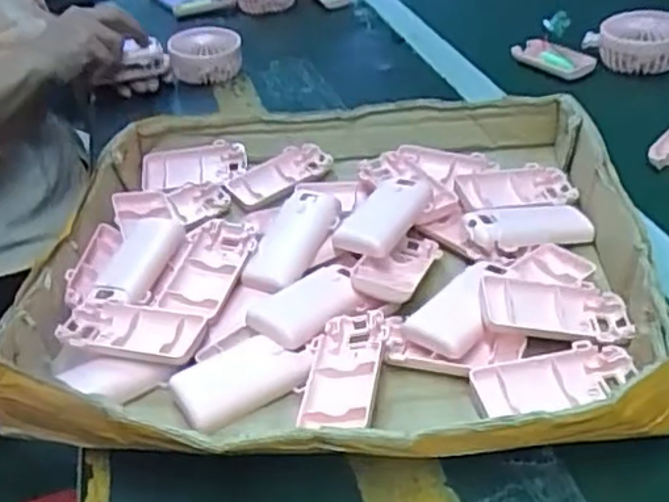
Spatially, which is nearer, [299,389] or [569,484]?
[569,484]

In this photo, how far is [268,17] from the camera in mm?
1189

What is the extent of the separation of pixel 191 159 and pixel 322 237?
0.674 ft

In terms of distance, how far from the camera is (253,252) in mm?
543

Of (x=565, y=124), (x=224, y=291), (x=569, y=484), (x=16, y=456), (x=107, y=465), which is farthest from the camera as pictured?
(x=16, y=456)

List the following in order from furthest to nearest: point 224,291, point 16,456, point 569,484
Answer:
point 16,456 → point 224,291 → point 569,484

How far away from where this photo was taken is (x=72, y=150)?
102.8 cm

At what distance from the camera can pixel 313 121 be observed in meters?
0.705

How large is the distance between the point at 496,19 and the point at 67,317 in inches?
44.09

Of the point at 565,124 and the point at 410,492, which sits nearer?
the point at 410,492

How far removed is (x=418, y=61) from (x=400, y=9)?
179mm

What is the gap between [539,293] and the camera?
48.9cm

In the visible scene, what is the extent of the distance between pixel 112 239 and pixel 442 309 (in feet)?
0.902

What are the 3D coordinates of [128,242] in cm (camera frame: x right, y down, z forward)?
(-16.5, -0.7, 58.8)

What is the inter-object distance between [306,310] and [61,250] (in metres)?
0.195

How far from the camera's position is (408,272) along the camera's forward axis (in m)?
0.542

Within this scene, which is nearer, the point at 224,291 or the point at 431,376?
the point at 431,376

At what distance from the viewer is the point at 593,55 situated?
2.783 feet

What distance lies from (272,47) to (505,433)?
936 millimetres

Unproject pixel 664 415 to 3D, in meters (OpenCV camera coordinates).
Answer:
(0.172, 0.086, 0.388)

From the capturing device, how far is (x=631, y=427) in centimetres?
38.5

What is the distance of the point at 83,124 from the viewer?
996 millimetres

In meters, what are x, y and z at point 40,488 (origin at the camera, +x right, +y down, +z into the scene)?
(-0.462, 0.372, 1.146)
